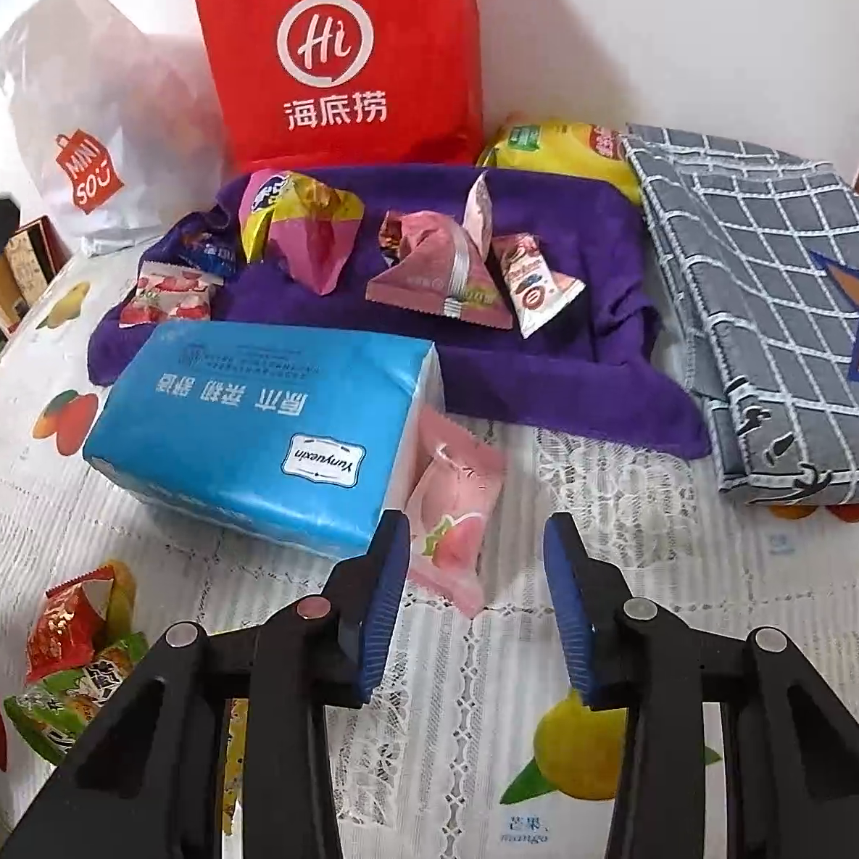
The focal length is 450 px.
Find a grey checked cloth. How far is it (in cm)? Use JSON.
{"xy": [747, 225], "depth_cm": 28.6}
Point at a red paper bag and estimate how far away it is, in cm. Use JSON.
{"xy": [396, 55], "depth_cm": 25.1}
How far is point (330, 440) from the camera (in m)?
0.145
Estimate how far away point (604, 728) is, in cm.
13.5
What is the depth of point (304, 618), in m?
0.072
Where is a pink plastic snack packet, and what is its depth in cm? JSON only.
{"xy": [449, 507], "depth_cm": 15.7}
